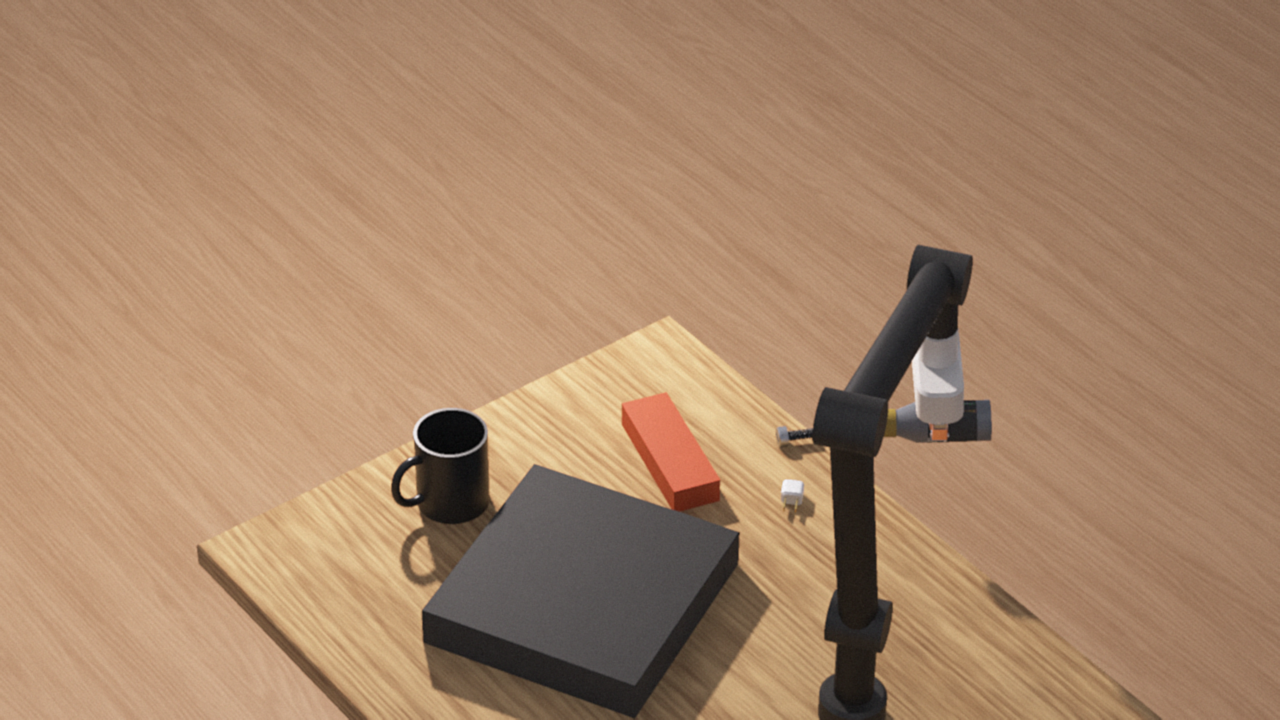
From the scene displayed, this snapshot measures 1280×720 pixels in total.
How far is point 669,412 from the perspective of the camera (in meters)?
3.531

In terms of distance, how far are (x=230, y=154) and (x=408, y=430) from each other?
28.86 inches

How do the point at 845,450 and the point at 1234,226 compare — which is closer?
the point at 845,450

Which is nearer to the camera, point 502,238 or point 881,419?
point 881,419

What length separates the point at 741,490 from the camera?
11.420ft

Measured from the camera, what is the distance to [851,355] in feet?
15.565

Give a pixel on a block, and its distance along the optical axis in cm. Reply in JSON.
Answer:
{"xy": [670, 452], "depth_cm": 348.0}

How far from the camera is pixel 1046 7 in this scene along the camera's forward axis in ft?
17.884

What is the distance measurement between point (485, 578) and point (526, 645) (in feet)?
0.348

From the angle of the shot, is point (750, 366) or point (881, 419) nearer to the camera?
point (881, 419)

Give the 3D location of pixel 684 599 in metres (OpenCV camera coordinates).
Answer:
(0.045, 0.244, 3.284)

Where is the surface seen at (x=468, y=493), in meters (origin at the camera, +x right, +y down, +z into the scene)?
(-0.182, 0.141, 3.414)

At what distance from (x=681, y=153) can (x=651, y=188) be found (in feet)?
0.343

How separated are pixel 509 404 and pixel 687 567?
368 mm

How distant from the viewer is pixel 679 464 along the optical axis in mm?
3465

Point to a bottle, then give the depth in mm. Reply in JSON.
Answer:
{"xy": [957, 430], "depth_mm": 3365}

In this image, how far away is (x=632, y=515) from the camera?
338.0cm

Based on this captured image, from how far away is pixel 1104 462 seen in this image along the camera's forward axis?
456.8 centimetres

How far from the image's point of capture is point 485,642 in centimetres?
325.3
